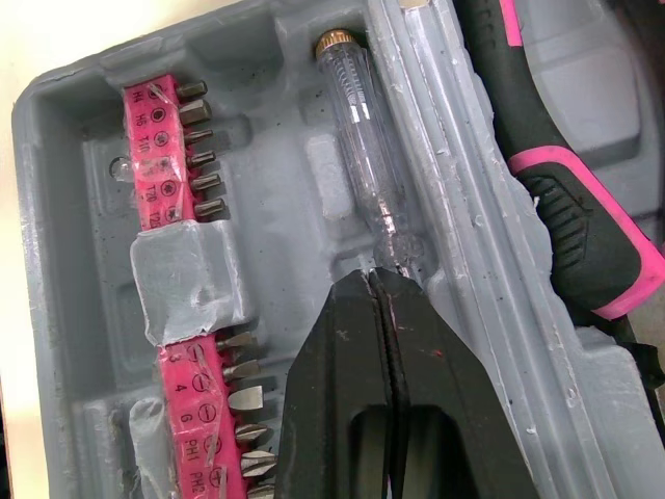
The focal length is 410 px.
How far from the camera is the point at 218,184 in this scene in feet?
0.389

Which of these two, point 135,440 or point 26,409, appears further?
point 26,409

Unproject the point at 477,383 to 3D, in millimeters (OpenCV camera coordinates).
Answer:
(23, 20, 62)

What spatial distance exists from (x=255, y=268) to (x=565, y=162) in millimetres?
84

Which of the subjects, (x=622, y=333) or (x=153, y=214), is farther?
(x=153, y=214)

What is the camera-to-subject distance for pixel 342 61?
11.4 cm

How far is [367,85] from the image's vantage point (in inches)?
4.43

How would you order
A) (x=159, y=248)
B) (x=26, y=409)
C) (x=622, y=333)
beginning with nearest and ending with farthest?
(x=622, y=333) → (x=159, y=248) → (x=26, y=409)

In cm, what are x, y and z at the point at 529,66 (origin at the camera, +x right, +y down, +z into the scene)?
(5.3, -5.0, 10.8)

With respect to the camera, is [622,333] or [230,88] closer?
[622,333]

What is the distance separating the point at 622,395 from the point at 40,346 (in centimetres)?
14.6

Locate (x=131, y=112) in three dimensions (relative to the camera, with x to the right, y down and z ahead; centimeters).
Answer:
(-6.0, -4.1, 12.1)

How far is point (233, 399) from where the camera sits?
10.6 cm

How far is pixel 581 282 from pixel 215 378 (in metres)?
0.092

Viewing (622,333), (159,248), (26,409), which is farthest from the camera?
(26,409)

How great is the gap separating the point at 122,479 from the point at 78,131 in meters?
0.107

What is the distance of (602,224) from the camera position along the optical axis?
0.299ft

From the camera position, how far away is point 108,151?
0.434 ft

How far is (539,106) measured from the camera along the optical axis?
10.0 centimetres

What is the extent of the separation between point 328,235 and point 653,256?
7.6cm

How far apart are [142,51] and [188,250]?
6.1cm

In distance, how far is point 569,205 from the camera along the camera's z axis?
3.69 inches

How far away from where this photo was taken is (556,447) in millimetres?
87
